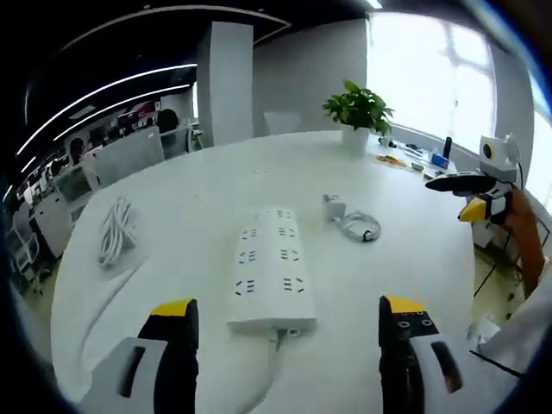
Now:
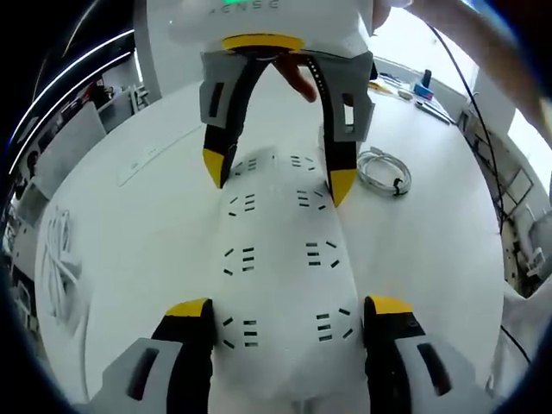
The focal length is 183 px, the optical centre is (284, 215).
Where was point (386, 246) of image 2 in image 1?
[345, 268]
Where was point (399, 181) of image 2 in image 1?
[368, 232]
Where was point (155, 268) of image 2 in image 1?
[201, 254]
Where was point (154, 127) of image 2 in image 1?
[209, 171]
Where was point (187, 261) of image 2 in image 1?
[223, 254]
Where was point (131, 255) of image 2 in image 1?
[185, 245]
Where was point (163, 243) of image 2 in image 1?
[210, 243]
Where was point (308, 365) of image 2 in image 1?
[271, 299]
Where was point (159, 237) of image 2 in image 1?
[208, 240]
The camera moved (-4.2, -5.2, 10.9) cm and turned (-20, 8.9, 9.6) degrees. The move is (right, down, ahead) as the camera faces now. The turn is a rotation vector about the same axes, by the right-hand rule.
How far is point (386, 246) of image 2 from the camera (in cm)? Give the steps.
In image 1: (345, 268)
Lens distortion: too large to triangulate
Depth ≈ 14.3 cm
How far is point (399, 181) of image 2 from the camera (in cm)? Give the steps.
In image 1: (368, 232)
Lens distortion: too large to triangulate
Depth ≈ 17.8 cm
